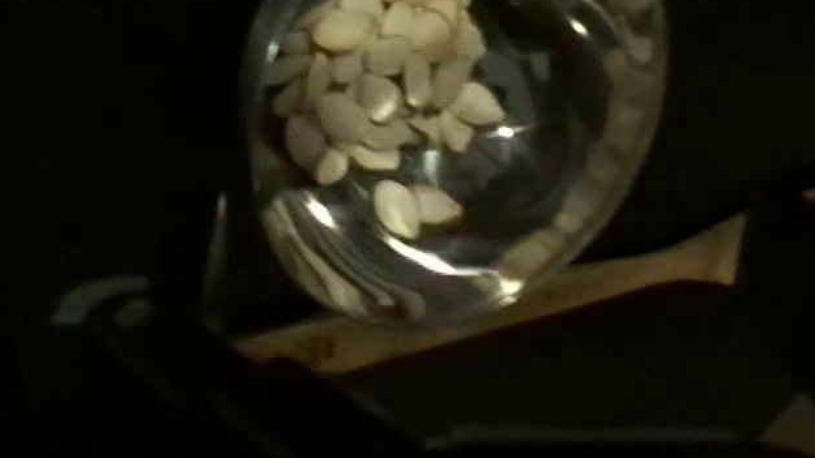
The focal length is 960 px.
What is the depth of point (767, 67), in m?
0.361
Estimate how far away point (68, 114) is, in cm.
26.2
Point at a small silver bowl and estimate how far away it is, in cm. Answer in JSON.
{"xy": [559, 129], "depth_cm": 27.4}
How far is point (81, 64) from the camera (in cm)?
25.8
